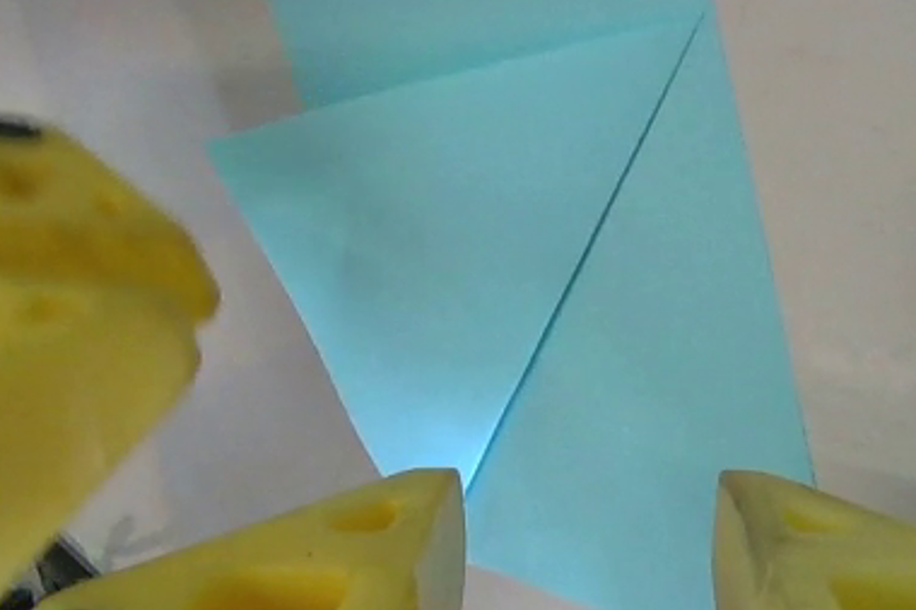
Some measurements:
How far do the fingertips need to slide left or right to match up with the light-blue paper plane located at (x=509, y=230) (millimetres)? 13 millimetres left
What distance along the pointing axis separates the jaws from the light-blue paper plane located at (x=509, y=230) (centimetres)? approximately 6.2 centimetres
